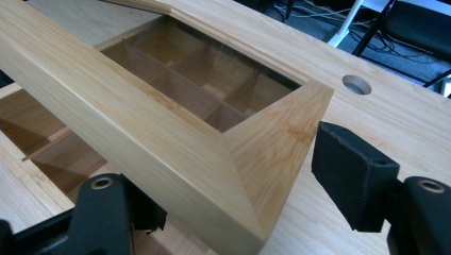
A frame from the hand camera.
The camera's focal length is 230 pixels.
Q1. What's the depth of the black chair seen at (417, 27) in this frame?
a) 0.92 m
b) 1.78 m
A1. a

